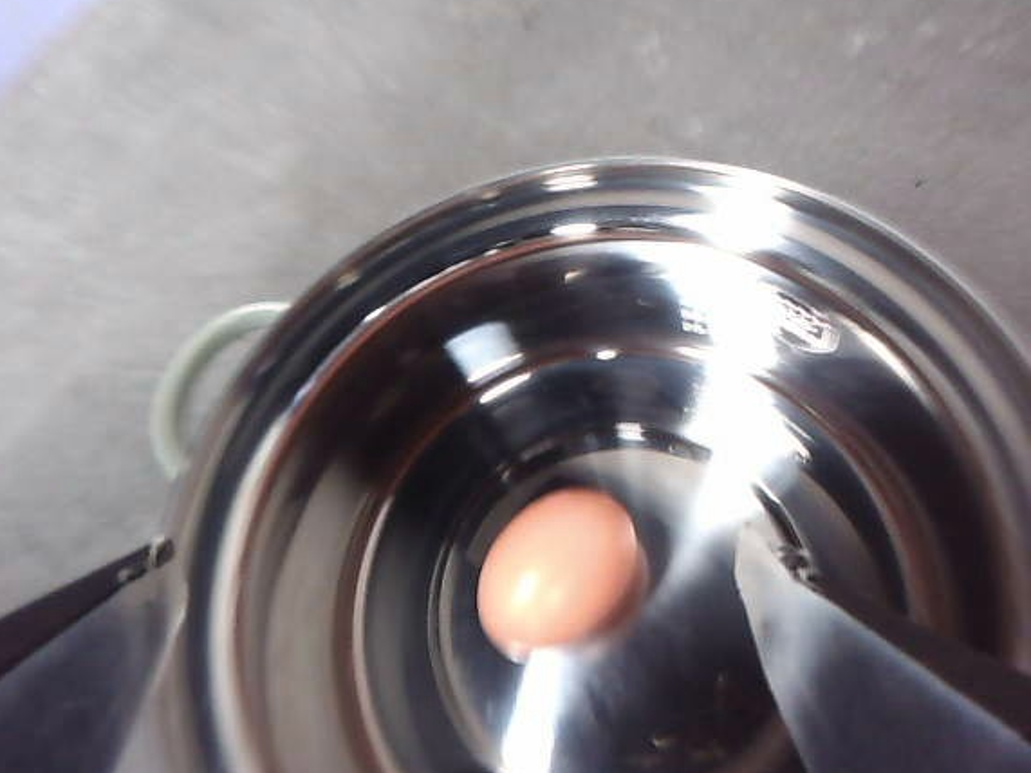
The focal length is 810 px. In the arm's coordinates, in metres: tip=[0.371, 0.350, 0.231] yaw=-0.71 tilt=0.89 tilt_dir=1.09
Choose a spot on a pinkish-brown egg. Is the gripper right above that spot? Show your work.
Pinkish-brown egg: pixel (560, 573)
Going straight down, the gripper lands at: (590, 705)
Offset right in the image ≈ -0.002 m
Offset up in the image ≈ 0.033 m
Image right, in the arm's axes = (cos(yaw), sin(yaw)) = (cos(-0.71), sin(-0.71)) = (0.758, -0.652)
Image up, in the arm's axes = (-sin(yaw), cos(yaw)) = (0.652, 0.758)
Move = offset right × image right + offset up × image up = -0.002 × (0.758, -0.652) + 0.033 × (0.652, 0.758) = (0.020, 0.026) m
Goal = tip + move = (0.371, 0.350) + (0.020, 0.026) = (0.391, 0.376) m
Distance to move = √(0.020² + 0.026²) = 0.033 m
Lined up (within 0.02 m)? 0.033 ≥ 0.02, so no
